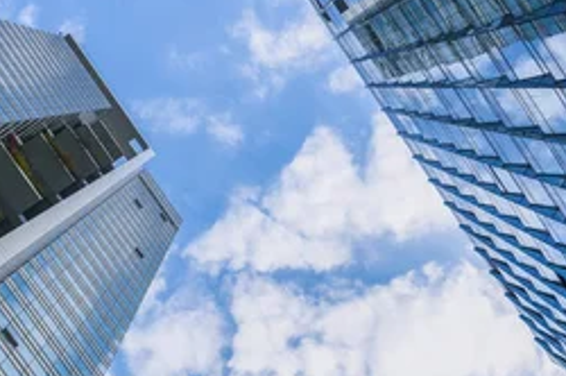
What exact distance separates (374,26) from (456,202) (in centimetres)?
1580

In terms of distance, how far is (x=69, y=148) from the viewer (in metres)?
72.4

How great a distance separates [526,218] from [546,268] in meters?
4.28

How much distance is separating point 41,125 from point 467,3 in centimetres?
4444

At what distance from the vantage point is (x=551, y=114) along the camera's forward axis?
1077 inches

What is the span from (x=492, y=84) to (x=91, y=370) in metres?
43.0

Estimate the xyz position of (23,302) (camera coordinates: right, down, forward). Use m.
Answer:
(-17.71, 7.81, 53.22)

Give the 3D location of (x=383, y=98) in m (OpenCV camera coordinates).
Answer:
(7.44, -6.69, 61.41)

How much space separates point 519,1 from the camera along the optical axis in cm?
2638

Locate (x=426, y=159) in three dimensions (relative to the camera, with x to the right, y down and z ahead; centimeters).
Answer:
(1053, -206, 6076)

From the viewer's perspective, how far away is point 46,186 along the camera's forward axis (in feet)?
196

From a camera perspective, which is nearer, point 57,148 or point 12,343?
point 12,343

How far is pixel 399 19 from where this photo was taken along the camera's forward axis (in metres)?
44.9

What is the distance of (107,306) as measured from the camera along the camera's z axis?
76.3 metres

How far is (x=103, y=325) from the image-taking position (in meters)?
72.0

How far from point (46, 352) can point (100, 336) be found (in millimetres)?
15921

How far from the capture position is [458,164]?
4909 centimetres

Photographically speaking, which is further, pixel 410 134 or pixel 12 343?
pixel 410 134

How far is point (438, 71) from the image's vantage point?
4115 centimetres

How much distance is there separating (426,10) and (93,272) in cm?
4664
